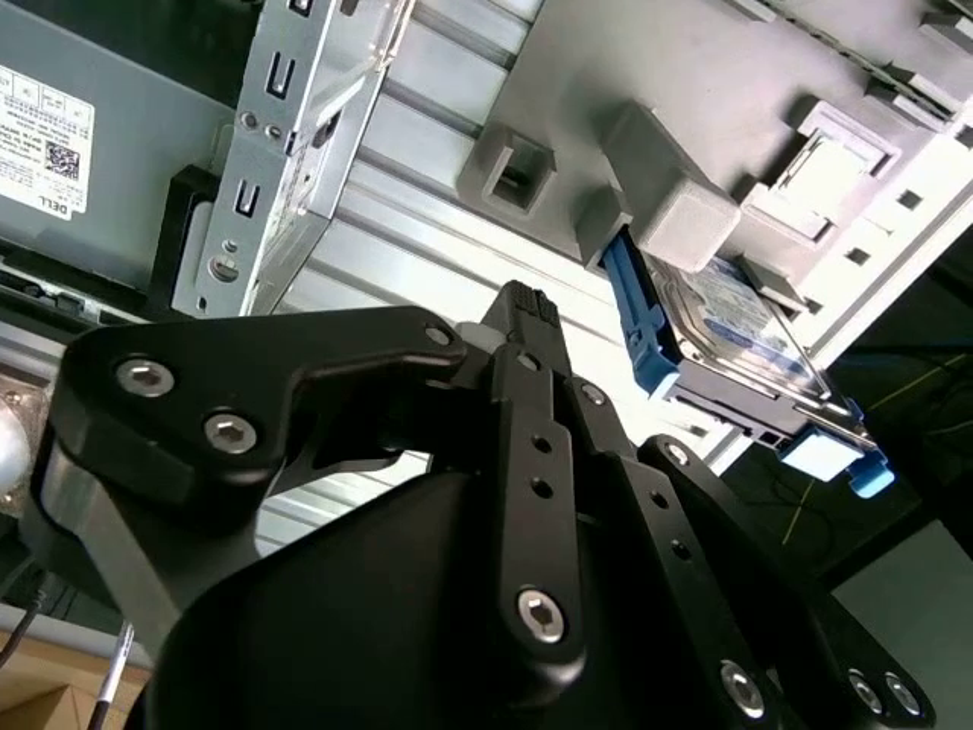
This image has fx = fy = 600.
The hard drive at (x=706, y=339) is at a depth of 0.244 metres.
